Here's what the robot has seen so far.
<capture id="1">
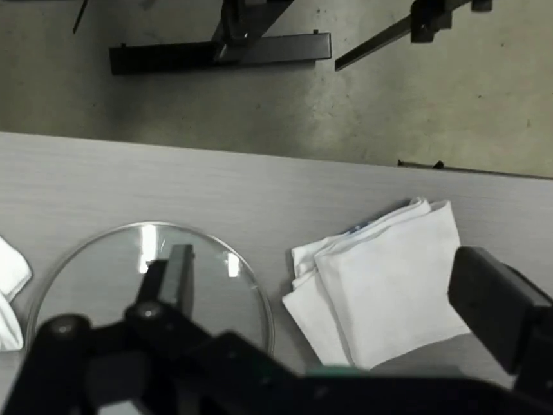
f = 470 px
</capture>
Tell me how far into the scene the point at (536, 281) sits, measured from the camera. Maybe 554 mm.
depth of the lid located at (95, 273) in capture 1 The lid located at (95, 273) in capture 1 sits about 453 mm away.
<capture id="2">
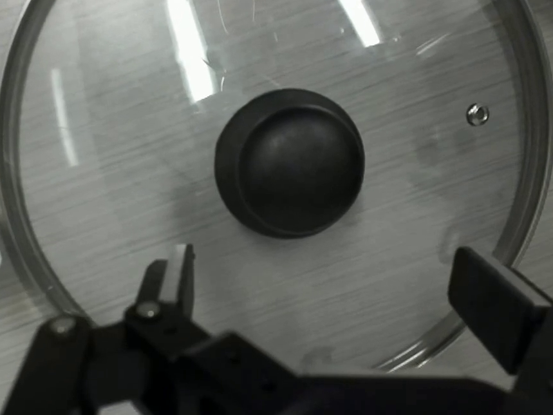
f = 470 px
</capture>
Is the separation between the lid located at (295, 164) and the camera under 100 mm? No
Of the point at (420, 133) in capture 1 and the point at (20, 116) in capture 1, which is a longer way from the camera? The point at (420, 133) in capture 1 is further.
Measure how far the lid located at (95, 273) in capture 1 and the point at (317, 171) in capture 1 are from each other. Roughly 247 mm.
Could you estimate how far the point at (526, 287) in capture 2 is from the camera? 139 mm, roughly.
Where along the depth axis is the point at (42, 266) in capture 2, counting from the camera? It's roughly 219 mm from the lens.
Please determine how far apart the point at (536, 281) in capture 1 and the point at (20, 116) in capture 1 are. Approximately 1325 mm.
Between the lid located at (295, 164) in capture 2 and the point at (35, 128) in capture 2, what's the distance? roughly 124 mm
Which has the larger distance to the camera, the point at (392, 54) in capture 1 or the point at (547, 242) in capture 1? Probably the point at (392, 54) in capture 1.
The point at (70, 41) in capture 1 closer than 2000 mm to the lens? Yes
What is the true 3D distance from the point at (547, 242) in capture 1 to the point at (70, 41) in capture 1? They're about 1278 mm apart.
